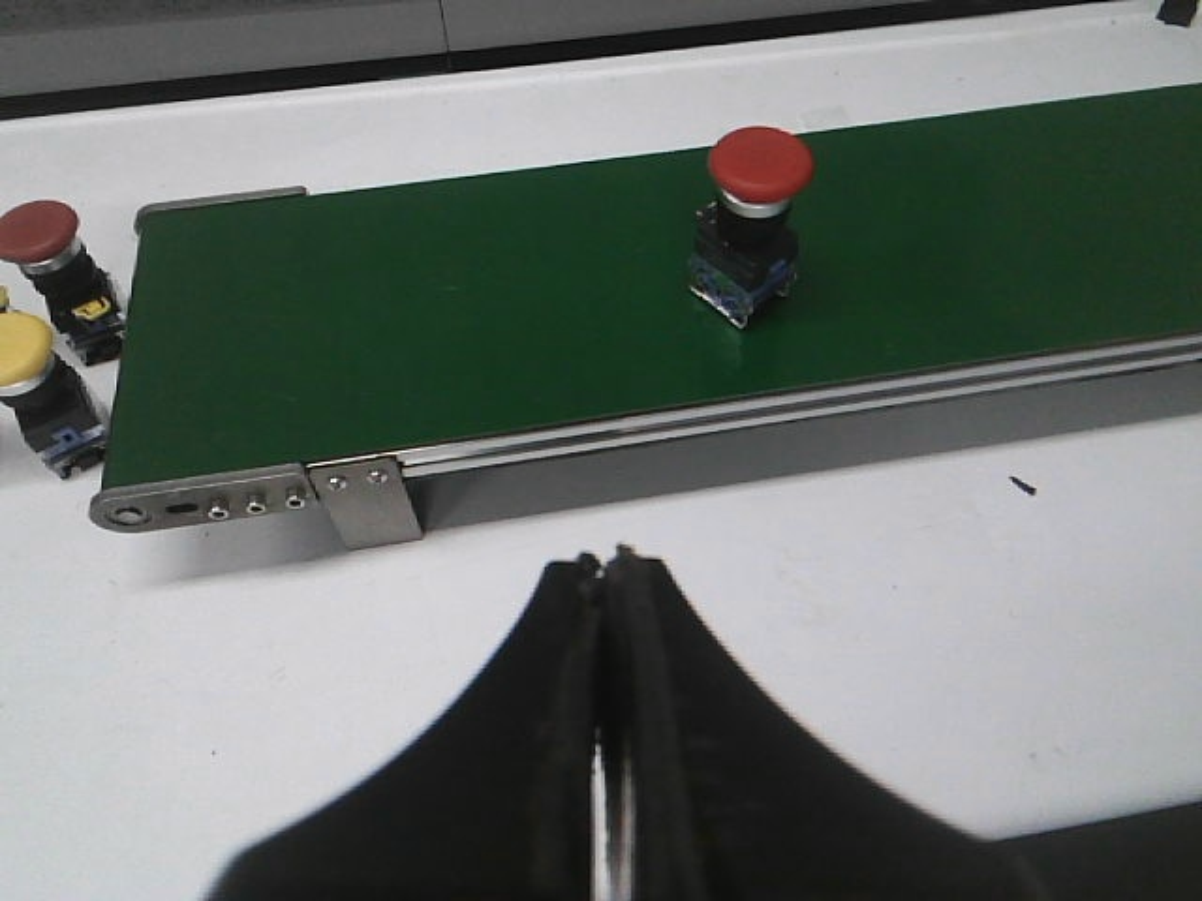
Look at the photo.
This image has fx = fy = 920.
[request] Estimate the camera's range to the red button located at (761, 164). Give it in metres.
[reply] 0.348 metres
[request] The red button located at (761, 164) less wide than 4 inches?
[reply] yes
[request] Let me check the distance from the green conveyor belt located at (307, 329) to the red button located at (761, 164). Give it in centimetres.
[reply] 20.0 centimetres
